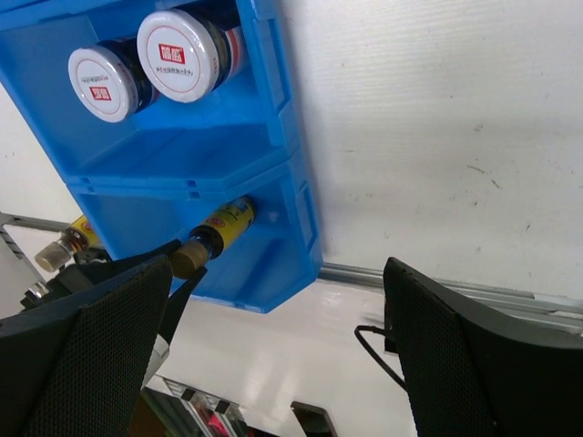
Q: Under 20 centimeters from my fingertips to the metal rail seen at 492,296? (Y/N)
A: N
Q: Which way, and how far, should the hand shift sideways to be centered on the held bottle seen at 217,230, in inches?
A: left 2.6
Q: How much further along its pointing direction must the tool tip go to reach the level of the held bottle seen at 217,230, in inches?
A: 5.2
